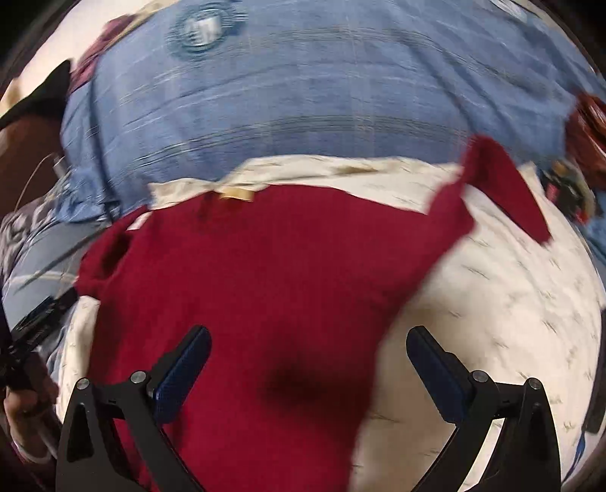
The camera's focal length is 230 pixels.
The spot at pixel (291, 265) has a depth from the camera of 223 mm.
Seen from the camera, the spot at pixel (445, 101) lies at a depth of 236 mm.
The straight-line distance between the spot at pixel (243, 172) and the cream cloth located at (492, 303) is 370 mm.
